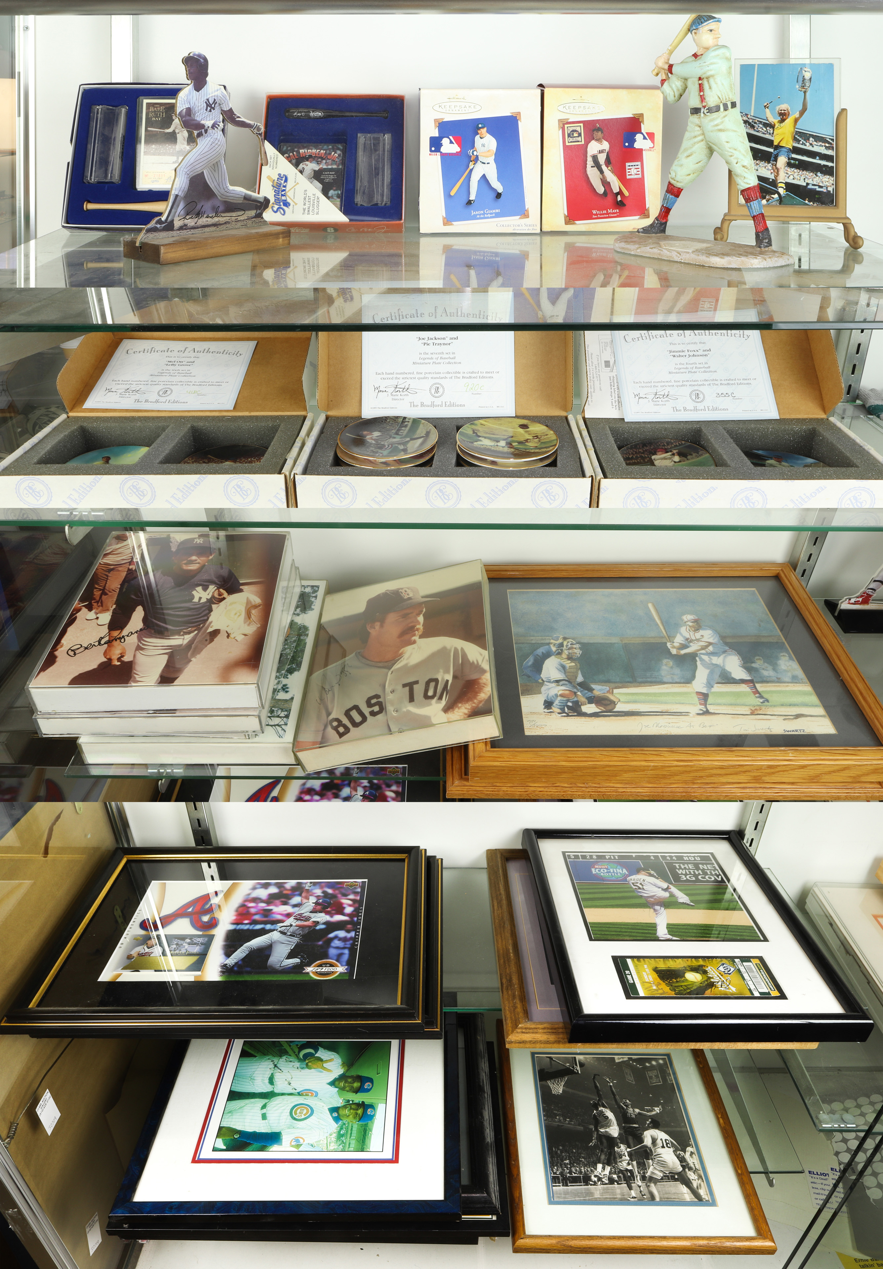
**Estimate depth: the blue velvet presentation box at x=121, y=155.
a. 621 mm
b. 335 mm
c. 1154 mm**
c. 1154 mm

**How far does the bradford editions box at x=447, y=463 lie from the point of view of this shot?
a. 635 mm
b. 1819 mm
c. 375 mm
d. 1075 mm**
d. 1075 mm

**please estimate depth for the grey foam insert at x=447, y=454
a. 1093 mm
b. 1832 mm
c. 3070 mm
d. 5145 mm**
a. 1093 mm

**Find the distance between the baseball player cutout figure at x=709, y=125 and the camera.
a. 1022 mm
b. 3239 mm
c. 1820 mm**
a. 1022 mm

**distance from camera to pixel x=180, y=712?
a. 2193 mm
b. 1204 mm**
b. 1204 mm

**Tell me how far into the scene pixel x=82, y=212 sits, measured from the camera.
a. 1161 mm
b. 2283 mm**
a. 1161 mm

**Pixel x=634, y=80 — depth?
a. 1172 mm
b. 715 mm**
a. 1172 mm

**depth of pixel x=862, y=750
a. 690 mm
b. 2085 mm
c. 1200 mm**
c. 1200 mm

